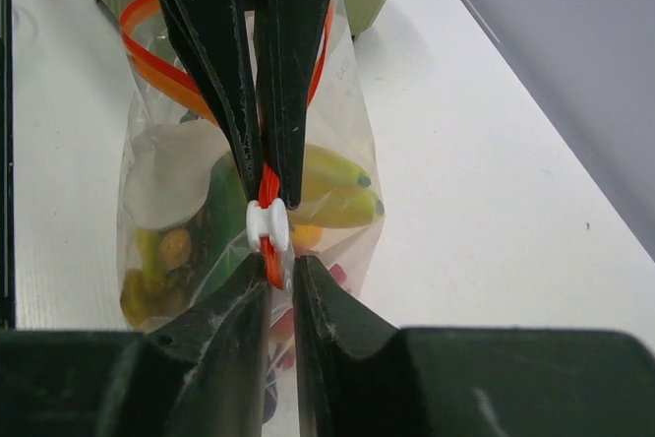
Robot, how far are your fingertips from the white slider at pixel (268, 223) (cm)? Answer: 2.8 centimeters.
